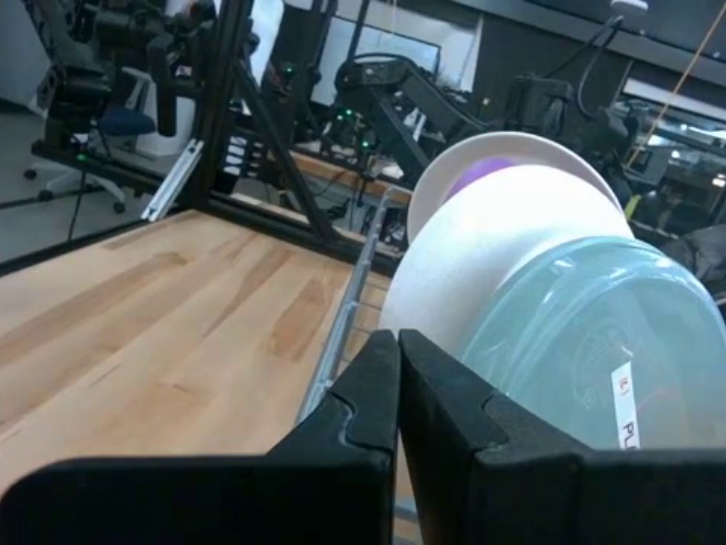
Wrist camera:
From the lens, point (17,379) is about 32.4 centimeters away.
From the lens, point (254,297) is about 55.4 centimeters away.
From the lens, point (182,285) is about 52.7 centimeters away.
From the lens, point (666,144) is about 438.1 centimeters away.
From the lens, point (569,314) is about 18.6 centimeters away.
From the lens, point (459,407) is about 7.0 centimeters away.
